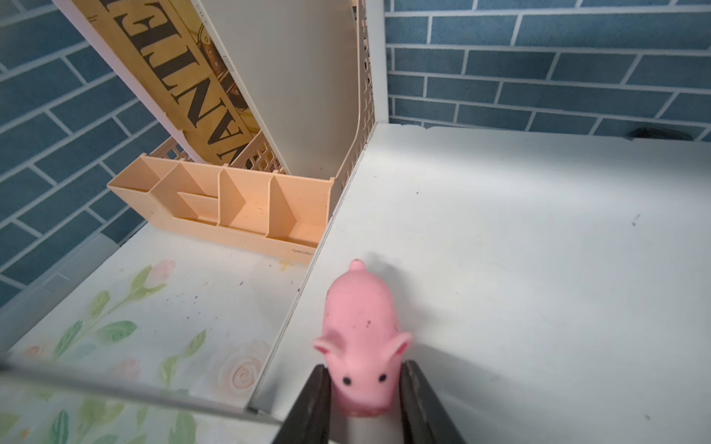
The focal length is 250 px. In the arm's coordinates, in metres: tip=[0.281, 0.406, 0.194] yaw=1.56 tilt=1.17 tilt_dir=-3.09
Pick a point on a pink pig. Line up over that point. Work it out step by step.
Pink pig: pixel (360, 319)
Where the gripper would land: (359, 372)
Offset right in the image: about 0.003 m
Offset up in the image: about 0.010 m
Image right, in the arm's axes = (cos(yaw), sin(yaw)) = (cos(1.56), sin(1.56)) = (0.011, 1.000)
Image up, in the arm's axes = (-sin(yaw), cos(yaw)) = (-1.000, 0.011)
Move = offset right * image right + offset up * image up = 0.003 * (0.011, 1.000) + 0.010 * (-1.000, 0.011) = (-0.010, 0.003) m
Target = tip + move = (0.281, 0.406) + (-0.010, 0.003) = (0.271, 0.409) m
Distance to move = sqrt((-0.010)^2 + 0.003^2) = 0.010 m
Lined up to begin with (within 0.02 m)? 0.010 < 0.02, so yes
